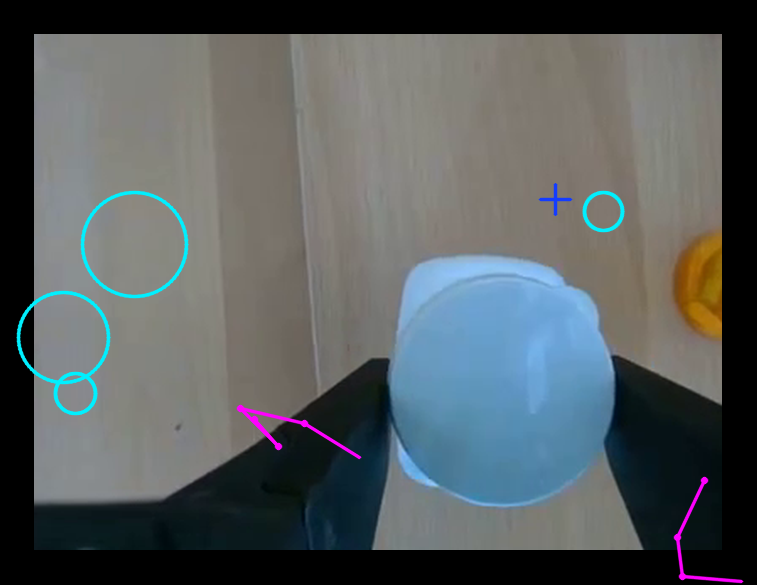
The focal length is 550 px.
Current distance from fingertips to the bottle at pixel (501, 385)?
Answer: 2.2 cm
